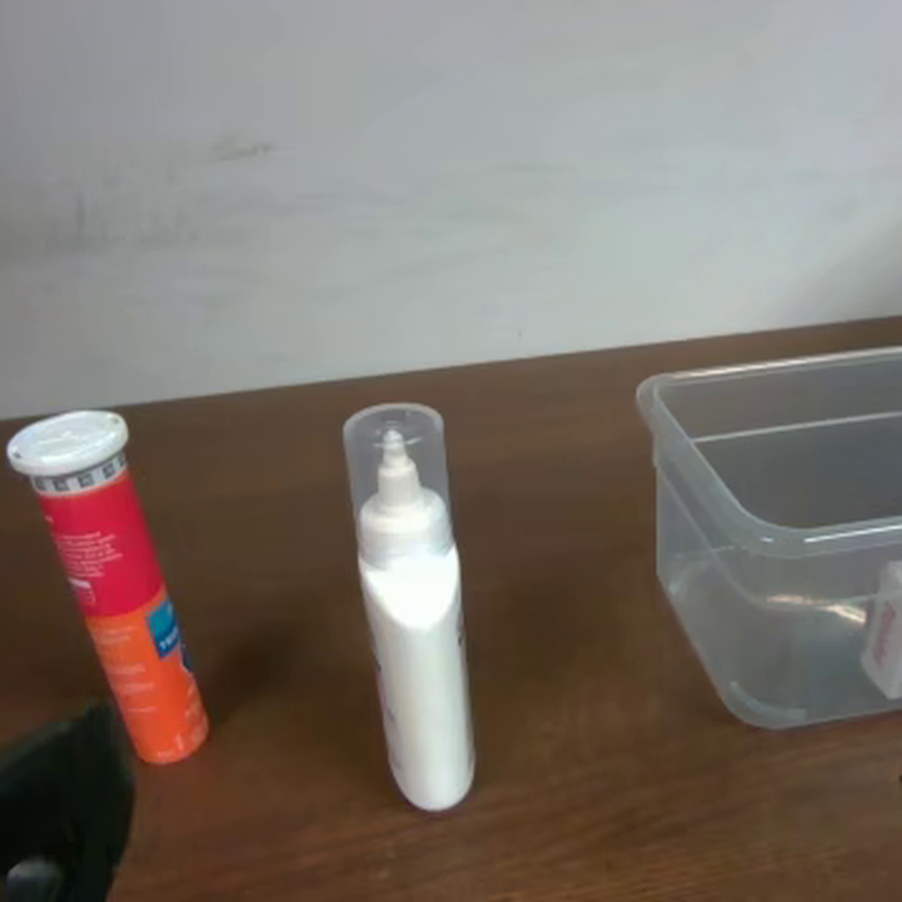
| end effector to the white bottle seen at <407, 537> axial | 13.3 centimetres. |
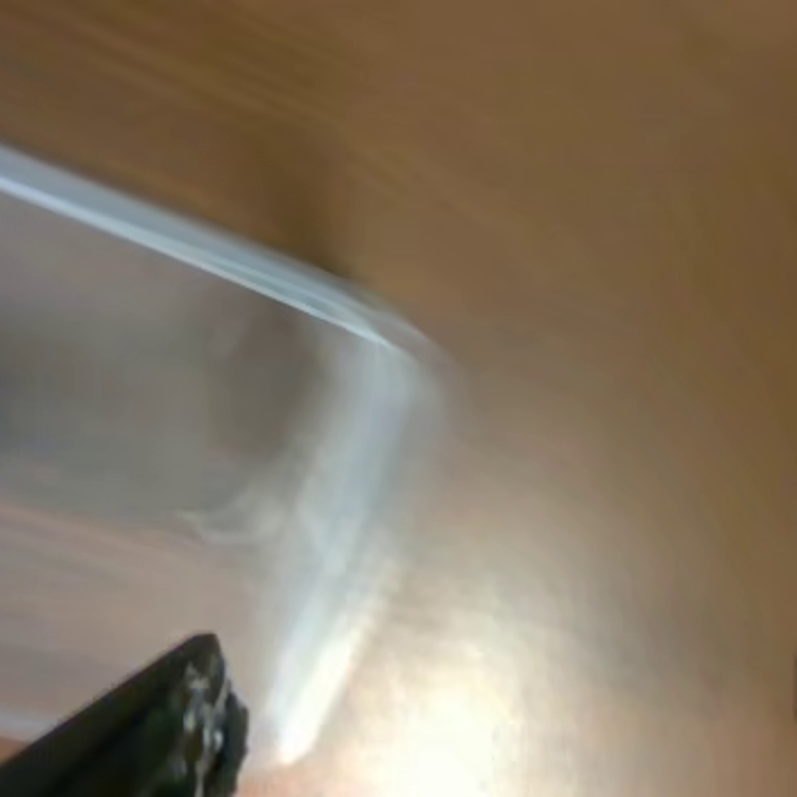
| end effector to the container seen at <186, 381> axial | 16.8 centimetres. |
